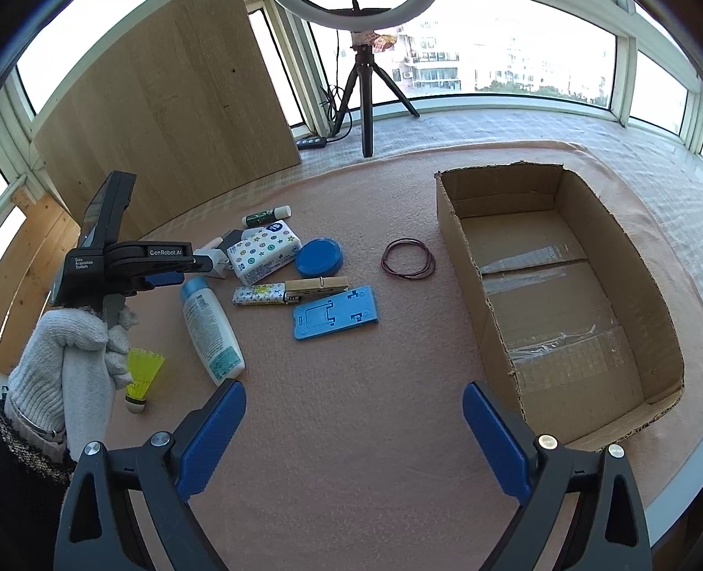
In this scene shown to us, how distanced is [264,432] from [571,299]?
300mm

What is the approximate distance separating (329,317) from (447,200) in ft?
0.471

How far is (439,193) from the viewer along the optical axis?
0.780ft

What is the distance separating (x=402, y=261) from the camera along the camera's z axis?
0.270 metres

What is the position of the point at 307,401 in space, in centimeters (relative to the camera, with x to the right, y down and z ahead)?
(-3.7, 9.4, 21.1)

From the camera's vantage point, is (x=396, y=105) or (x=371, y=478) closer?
(x=371, y=478)

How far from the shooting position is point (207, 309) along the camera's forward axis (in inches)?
10.33

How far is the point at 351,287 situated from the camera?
267mm

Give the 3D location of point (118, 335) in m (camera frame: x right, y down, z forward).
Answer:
(-0.191, 0.037, 0.164)

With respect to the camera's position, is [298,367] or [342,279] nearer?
[298,367]

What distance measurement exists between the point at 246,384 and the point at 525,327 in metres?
0.252

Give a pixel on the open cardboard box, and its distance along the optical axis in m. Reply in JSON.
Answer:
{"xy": [464, 243], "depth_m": 0.187}

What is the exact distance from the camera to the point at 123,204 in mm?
171

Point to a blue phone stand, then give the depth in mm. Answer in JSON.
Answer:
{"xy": [334, 312], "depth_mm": 248}

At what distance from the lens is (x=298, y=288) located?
0.254 m

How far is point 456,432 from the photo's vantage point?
171 millimetres

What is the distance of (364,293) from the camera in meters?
0.250

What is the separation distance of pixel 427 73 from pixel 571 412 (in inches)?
24.66

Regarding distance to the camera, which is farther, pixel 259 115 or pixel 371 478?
pixel 259 115
